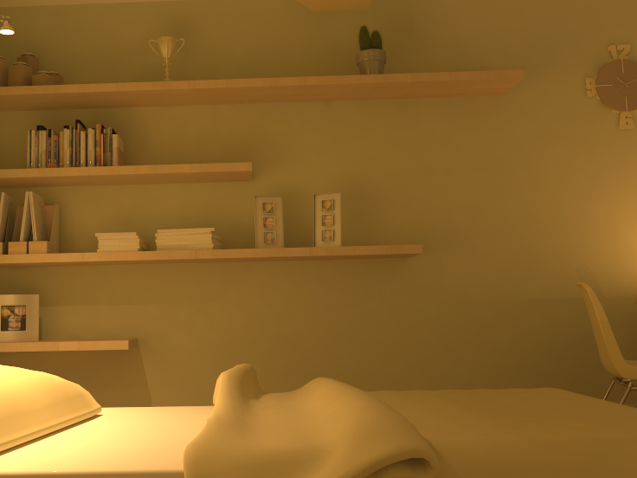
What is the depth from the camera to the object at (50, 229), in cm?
369.4
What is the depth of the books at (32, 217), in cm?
369.4
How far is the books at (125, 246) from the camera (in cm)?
367.6
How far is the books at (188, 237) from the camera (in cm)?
365.4
